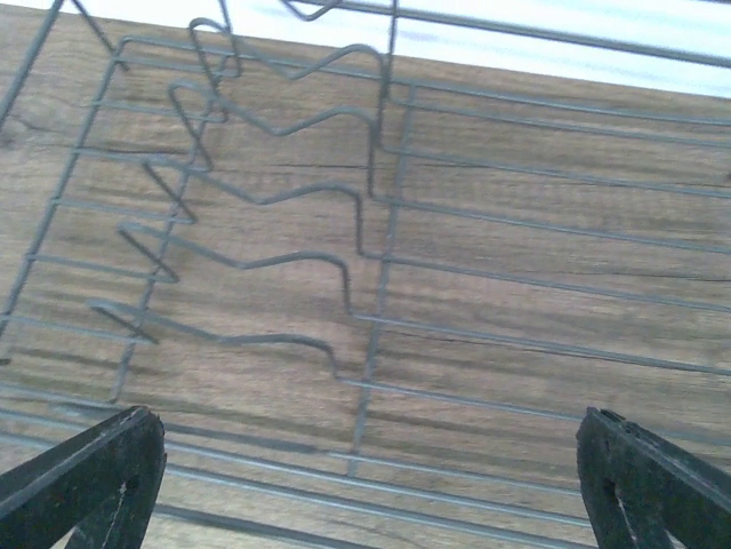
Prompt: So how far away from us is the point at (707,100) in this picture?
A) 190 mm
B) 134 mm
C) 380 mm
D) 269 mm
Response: D) 269 mm

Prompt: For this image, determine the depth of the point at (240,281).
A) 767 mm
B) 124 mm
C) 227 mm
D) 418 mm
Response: C) 227 mm

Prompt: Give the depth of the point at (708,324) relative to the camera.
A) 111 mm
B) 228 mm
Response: B) 228 mm

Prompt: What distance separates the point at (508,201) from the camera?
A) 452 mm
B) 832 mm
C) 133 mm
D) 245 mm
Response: D) 245 mm

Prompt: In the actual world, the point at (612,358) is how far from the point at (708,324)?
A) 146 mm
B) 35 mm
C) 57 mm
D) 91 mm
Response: C) 57 mm

